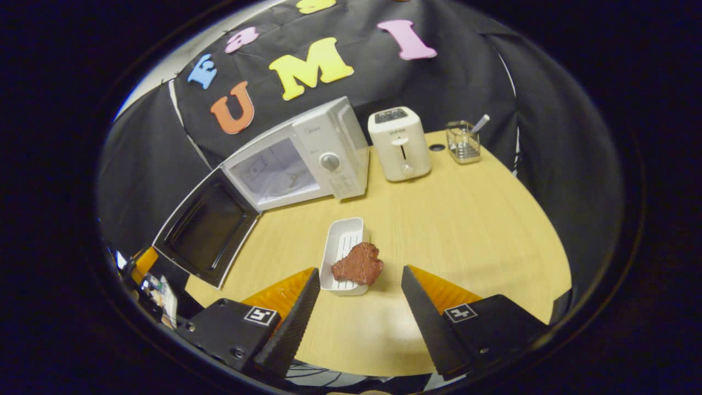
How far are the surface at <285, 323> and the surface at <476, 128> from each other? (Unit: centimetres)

49 centimeters

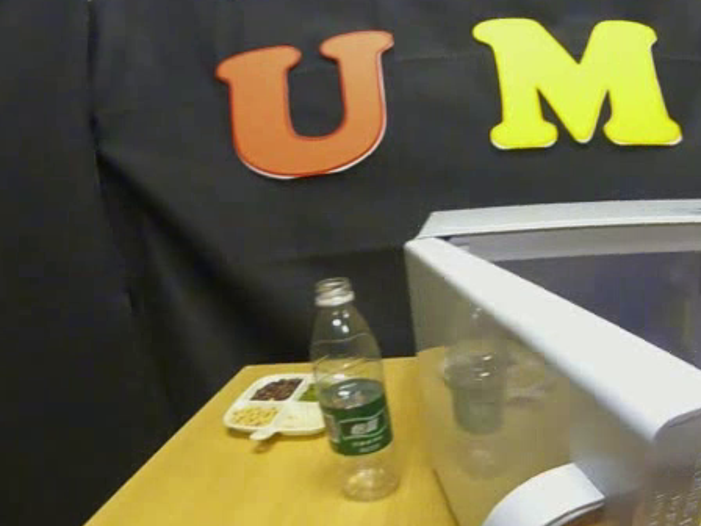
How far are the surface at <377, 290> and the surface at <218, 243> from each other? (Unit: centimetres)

29 centimeters

